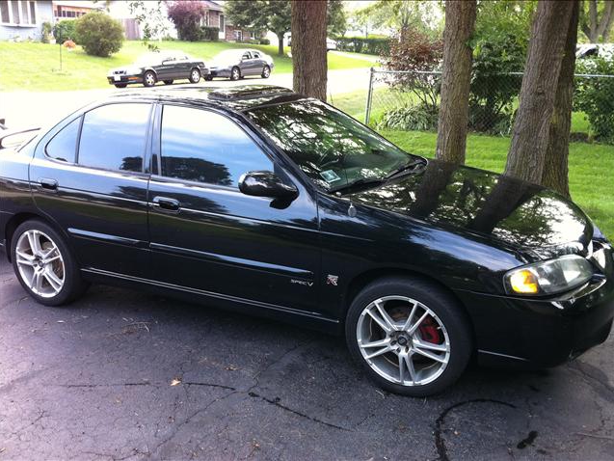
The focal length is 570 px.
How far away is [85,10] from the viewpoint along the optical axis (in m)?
38.3

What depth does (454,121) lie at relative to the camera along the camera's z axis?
6.88 meters

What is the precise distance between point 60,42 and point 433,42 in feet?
91.0

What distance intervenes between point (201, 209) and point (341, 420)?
63.5 inches

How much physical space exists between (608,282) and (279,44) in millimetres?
21205

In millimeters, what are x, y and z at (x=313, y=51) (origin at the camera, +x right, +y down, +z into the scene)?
(83, -2211, 7082)

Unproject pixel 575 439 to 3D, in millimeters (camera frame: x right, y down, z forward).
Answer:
(1362, 1057, 2902)

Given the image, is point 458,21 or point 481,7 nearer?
point 458,21

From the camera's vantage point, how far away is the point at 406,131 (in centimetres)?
1172

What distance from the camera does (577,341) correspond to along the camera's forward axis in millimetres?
2997

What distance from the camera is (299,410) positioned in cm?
323

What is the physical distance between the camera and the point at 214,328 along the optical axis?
168 inches

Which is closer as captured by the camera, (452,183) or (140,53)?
(452,183)

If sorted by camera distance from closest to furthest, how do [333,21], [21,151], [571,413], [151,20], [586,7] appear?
[571,413] → [21,151] → [151,20] → [333,21] → [586,7]

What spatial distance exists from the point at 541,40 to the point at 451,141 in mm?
1794

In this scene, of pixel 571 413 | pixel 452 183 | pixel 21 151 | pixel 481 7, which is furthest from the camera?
pixel 481 7

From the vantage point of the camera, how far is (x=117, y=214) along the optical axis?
13.6 ft

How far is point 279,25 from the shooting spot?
22140mm

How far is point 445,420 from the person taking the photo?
3.10m

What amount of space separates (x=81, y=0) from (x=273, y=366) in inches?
1453

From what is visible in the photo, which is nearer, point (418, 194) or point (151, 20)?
point (418, 194)

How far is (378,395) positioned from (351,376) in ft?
0.86

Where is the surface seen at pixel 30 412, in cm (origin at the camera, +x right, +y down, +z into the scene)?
(-162, 106, 334)
